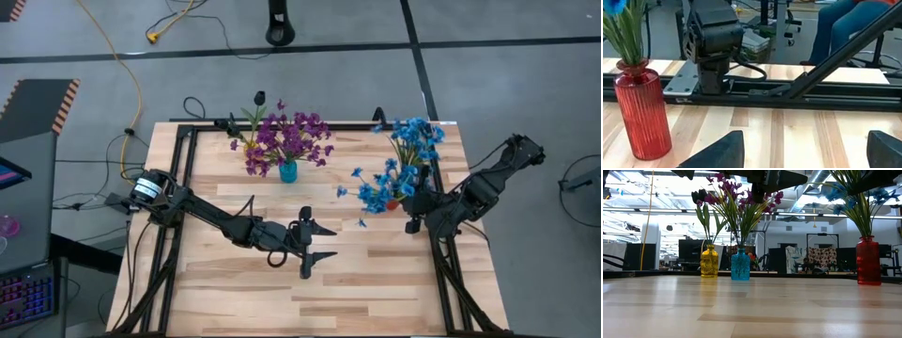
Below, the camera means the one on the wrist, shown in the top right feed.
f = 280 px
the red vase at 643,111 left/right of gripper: left
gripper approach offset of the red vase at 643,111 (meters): 0.219
